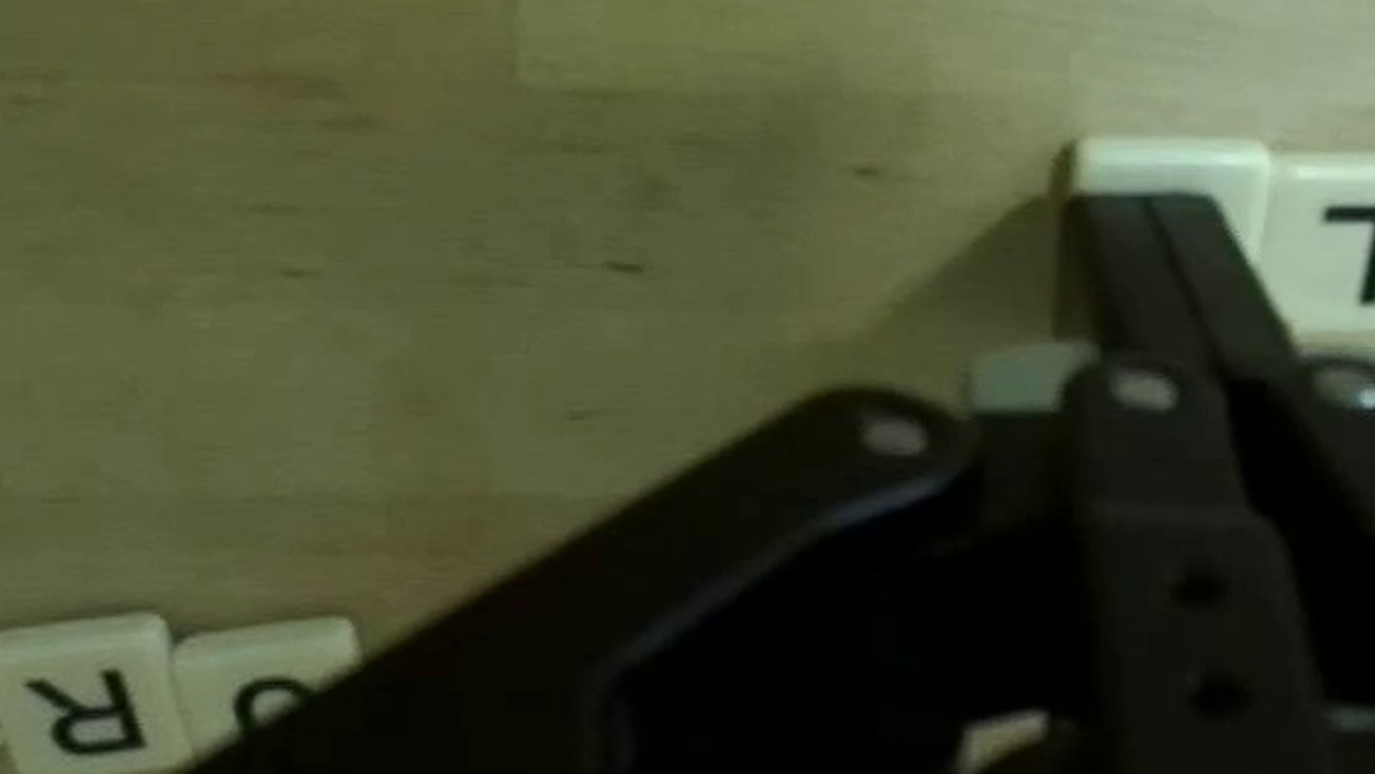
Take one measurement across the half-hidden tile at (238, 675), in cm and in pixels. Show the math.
Physical span ≈ 2.0 cm
Edges: (177, 703), (352, 625)
Apparent span = √((352 − 177)² + (703 − 625)²) = 192 px
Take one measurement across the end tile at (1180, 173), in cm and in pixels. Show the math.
Physical span ≈ 1.9 cm
Edges: (1086, 140), (1269, 204)
Apparent span = √((1269 − 1086)² + (204 − 140)²) = 194 px
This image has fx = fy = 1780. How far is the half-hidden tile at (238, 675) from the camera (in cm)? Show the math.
Depth = focal length × physical span ÷ apparent span = 1780 × 2.0 ÷ 192 = 18.5 cm
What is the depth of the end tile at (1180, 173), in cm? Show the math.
Depth = focal length × physical span ÷ apparent span = 1780 × 1.9 ÷ 194 = 17.4 cm
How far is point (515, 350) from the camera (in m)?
0.175
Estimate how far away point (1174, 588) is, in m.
0.097
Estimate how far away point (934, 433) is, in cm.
12.0
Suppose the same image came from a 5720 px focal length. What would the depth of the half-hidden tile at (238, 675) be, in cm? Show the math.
Depth = focal length × physical span ÷ apparent span = 5720 × 2.0 ÷ 192 = 59.6 cm
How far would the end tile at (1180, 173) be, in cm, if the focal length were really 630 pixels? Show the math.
Depth = focal length × physical span ÷ apparent span = 630 × 1.9 ÷ 194 = 6.2 cm
